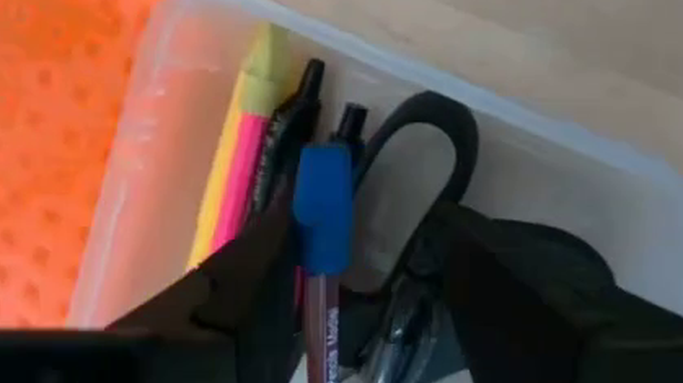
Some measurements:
**is the black-handled scissors seen at (419, 154) on the right or left of the robot hand in this shot?**
Right.

**If the gripper were moved 71mm forward, would its fingertips pass beyond the black-handled scissors seen at (419, 154)?**
Yes.

